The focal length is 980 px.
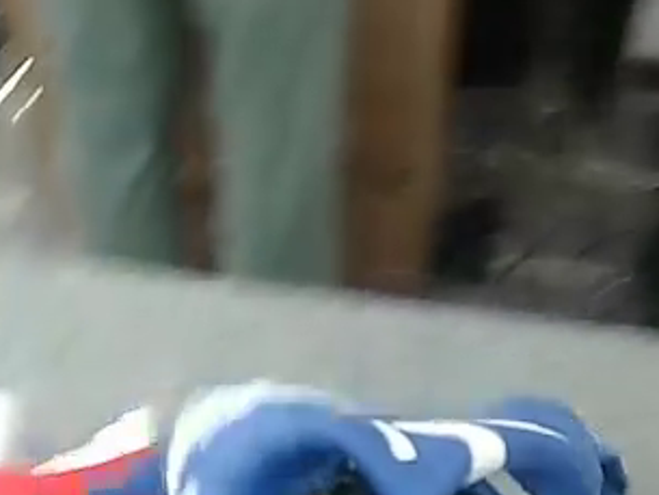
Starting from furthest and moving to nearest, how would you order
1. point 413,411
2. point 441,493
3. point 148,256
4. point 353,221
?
point 353,221 > point 148,256 > point 413,411 > point 441,493

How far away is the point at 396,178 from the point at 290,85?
365 millimetres

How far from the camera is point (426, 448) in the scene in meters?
0.125

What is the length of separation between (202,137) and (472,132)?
66.2cm

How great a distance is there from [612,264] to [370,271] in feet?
1.247

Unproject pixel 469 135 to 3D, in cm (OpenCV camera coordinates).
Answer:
(24.5, -19.7, 172.2)

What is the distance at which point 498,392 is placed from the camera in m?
0.457

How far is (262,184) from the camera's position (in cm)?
110.9

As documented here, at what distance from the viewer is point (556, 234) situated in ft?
5.092

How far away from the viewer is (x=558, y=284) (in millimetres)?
1482

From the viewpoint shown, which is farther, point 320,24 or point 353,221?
point 353,221

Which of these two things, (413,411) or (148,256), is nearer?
(413,411)

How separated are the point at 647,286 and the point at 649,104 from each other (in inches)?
16.73

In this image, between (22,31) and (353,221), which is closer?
(22,31)

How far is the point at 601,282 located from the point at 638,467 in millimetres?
1093

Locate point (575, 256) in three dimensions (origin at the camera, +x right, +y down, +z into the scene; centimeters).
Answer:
(38.6, 1.1, 151.9)

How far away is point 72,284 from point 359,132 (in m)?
0.847

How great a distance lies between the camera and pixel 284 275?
3.829 feet

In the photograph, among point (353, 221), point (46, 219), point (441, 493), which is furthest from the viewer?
point (46, 219)

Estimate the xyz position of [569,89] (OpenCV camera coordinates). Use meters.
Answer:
(0.437, -0.289, 1.788)

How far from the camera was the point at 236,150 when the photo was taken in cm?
110.1

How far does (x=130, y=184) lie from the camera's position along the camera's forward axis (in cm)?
113.6

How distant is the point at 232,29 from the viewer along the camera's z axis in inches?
40.29
